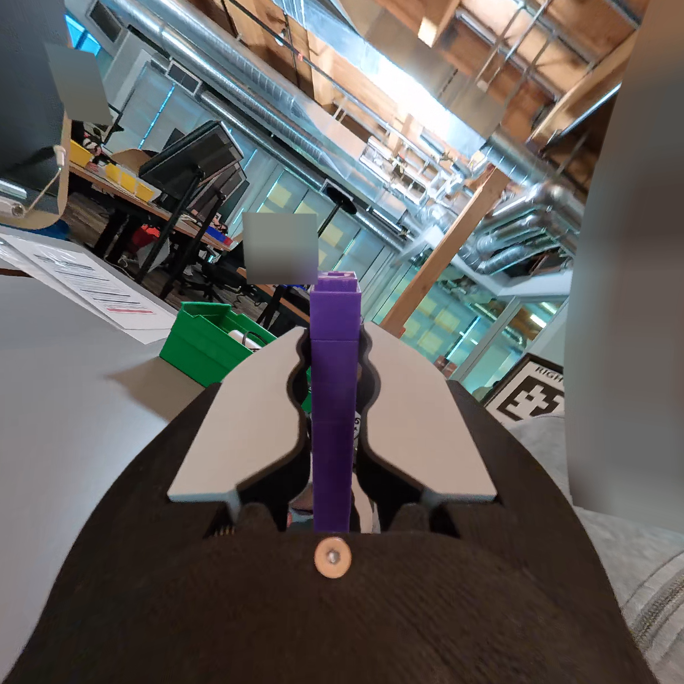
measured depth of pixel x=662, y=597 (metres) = 0.20
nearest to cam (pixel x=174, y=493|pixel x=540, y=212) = pixel x=174, y=493
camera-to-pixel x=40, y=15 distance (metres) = 0.30
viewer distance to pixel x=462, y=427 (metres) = 0.08
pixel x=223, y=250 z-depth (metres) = 4.13
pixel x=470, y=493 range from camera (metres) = 0.06
